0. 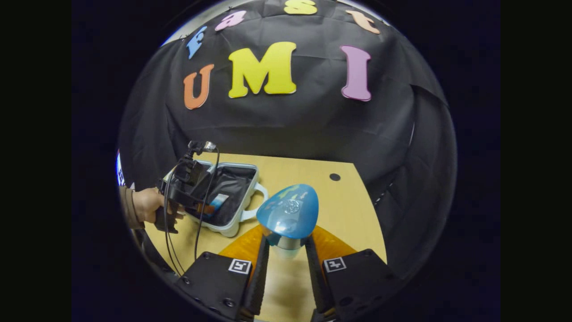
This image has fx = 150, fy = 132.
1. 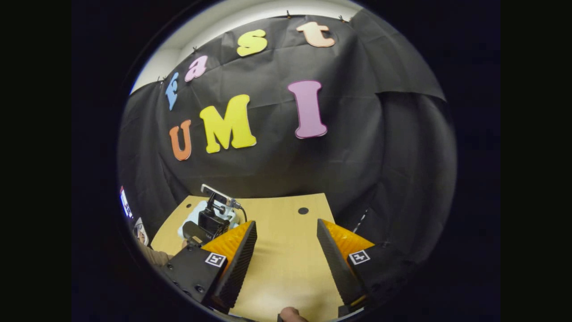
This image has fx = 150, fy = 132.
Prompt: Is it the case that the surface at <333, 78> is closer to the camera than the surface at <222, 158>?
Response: Yes.

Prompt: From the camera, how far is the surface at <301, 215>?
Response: 721 mm.

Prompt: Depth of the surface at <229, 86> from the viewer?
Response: 616 mm.

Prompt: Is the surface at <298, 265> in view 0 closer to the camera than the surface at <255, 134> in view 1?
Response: Yes.

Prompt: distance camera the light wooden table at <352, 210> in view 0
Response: 493 mm.

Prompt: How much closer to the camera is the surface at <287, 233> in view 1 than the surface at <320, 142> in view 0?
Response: 122 mm.

